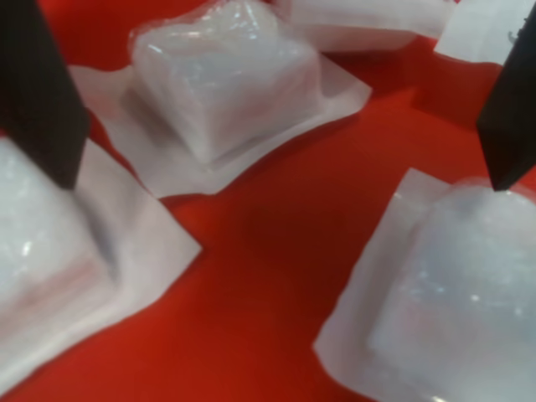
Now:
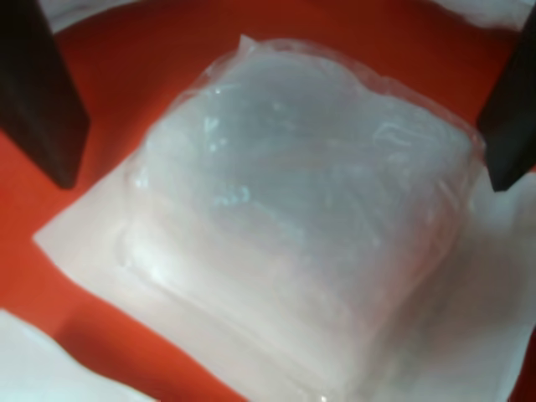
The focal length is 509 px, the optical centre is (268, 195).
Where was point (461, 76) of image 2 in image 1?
out of view
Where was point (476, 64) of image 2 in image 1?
out of view
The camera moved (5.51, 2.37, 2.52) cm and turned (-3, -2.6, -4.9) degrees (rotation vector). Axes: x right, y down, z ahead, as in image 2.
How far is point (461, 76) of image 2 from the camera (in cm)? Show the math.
Match in image 1: out of view, so can't triangulate
Depth ≈ 13.1 cm
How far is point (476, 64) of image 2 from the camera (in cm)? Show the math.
Match in image 1: out of view, so can't triangulate
Depth ≈ 13.4 cm
